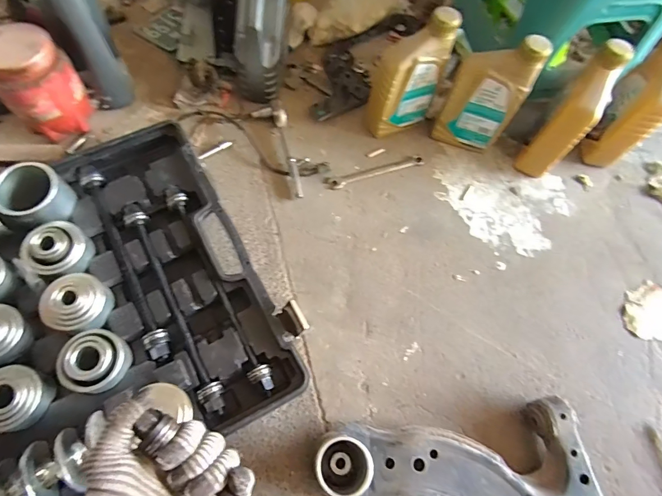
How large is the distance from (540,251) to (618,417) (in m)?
0.274

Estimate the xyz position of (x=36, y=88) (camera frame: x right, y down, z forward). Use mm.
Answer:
(-461, -250, 591)

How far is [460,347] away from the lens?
61.1cm

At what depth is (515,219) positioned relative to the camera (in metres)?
0.725

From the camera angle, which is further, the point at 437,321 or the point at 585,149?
the point at 585,149

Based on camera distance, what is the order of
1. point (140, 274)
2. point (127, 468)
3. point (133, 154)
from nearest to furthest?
point (127, 468)
point (140, 274)
point (133, 154)

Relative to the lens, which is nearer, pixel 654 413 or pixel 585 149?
pixel 654 413

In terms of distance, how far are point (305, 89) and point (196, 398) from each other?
616 millimetres

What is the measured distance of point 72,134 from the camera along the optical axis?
2.264 ft

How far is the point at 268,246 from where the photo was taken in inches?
25.47

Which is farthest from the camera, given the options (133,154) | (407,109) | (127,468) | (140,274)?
(407,109)

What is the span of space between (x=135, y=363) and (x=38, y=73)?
18.34 inches

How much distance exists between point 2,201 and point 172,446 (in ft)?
1.564

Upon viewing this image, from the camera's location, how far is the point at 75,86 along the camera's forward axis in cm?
65.2

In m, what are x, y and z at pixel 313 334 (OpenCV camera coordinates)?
(-0.028, 0.132, 0.591)

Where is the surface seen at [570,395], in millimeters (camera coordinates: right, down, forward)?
(356, 220, 593)

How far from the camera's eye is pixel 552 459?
1.707 ft

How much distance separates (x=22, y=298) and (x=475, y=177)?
78.2cm

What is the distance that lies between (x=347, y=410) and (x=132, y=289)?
1.170ft

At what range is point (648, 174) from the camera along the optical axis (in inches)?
31.71

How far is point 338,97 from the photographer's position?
79.7 centimetres

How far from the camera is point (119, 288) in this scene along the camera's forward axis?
0.564 m
